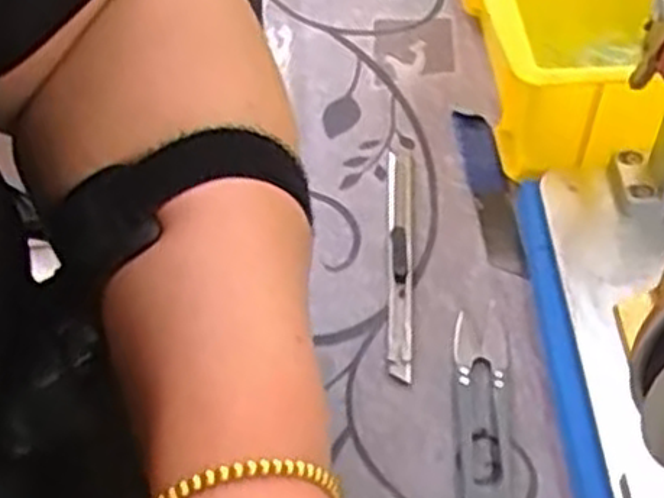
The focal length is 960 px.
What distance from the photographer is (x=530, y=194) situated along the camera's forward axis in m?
0.465

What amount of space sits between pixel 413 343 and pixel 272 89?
0.458 ft

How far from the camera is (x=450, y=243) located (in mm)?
464

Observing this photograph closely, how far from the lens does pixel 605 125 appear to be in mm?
447

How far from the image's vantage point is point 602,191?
0.450m

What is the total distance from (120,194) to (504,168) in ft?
0.794

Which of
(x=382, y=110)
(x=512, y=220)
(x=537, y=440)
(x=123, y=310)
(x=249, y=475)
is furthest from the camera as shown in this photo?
(x=382, y=110)

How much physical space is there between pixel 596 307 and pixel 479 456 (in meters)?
0.083

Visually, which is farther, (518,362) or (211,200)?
(518,362)

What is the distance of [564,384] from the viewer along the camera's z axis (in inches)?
15.57

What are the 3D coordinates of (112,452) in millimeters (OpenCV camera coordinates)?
(-73, 68, 326)

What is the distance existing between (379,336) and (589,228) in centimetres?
11.1

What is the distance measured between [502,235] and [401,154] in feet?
0.251

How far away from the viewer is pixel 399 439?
397mm

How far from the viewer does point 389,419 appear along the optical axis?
0.403 metres

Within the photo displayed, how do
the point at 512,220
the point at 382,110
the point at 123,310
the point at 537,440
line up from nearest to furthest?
the point at 123,310 < the point at 537,440 < the point at 512,220 < the point at 382,110

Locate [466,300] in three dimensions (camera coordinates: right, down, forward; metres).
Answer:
(0.062, 0.024, 0.439)

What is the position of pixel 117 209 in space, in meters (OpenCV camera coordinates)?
(-0.065, -0.012, 0.297)

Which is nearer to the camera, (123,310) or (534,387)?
(123,310)

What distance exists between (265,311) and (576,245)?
210 mm

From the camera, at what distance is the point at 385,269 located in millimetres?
449

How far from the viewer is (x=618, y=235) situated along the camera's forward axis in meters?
0.436
